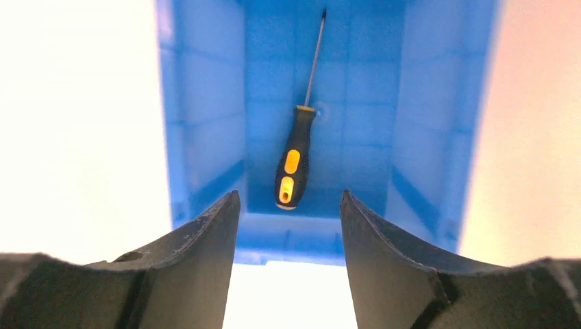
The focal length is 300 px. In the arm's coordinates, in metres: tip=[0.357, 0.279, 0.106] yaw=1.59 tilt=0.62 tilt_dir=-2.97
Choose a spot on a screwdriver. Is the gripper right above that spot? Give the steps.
Screwdriver: pixel (294, 160)
Spot straight below the gripper: (302, 155)
Offset right in the image ≈ -0.006 m
Offset up in the image ≈ -0.004 m
Image right, in the arm's axes = (cos(yaw), sin(yaw)) = (cos(1.59), sin(1.59)) = (-0.019, 1.000)
Image up, in the arm's axes = (-sin(yaw), cos(yaw)) = (-1.000, -0.019)
Move = offset right × image right + offset up × image up = -0.006 × (-0.019, 1.000) + (-0.004) × (-1.000, -0.019) = (0.004, -0.006) m
Target = tip + move = (0.357, 0.279) + (0.004, -0.006) = (0.361, 0.273) m
Length of the move = √(0.004² + (-0.006)²) = 0.007 m
Lined up (within 0.02 m)? 0.007 < 0.02, so yes
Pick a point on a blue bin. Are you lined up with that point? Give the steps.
Blue bin: pixel (205, 103)
Spot straight below the gripper: (302, 155)
Offset right in the image ≈ -0.054 m
Offset up in the image ≈ 0.044 m
Image right, in the arm's axes = (cos(yaw), sin(yaw)) = (cos(1.59), sin(1.59)) = (-0.019, 1.000)
Image up, in the arm's axes = (-sin(yaw), cos(yaw)) = (-1.000, -0.019)
Move = offset right × image right + offset up × image up = -0.054 × (-0.019, 1.000) + 0.044 × (-1.000, -0.019) = (-0.043, -0.055) m
Target = tip + move = (0.357, 0.279) + (-0.043, -0.055) = (0.314, 0.224) m
Length of the move = √((-0.043)² + (-0.055)²) = 0.070 m
Lined up (within 0.02 m)? 0.070 ≥ 0.02, so no
